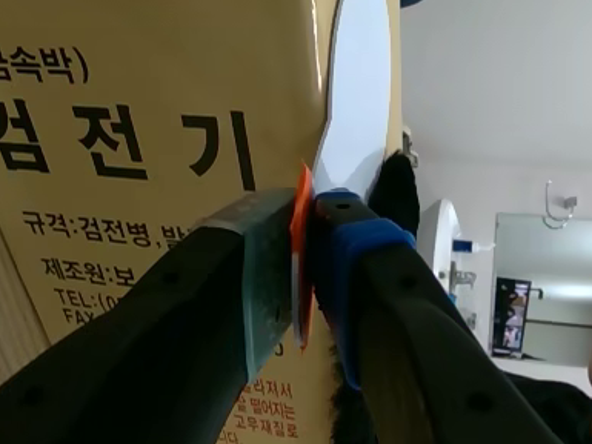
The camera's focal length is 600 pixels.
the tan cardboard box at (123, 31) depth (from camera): 0.130 m.
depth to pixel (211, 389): 0.091 m.
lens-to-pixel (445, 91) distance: 2.021 m.
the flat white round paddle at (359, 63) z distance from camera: 0.147 m.
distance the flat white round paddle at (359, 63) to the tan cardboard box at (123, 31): 0.055 m.
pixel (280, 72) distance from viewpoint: 0.124 m.
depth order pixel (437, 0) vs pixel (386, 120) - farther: Pixel (437, 0).
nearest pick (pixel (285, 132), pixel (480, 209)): Pixel (285, 132).
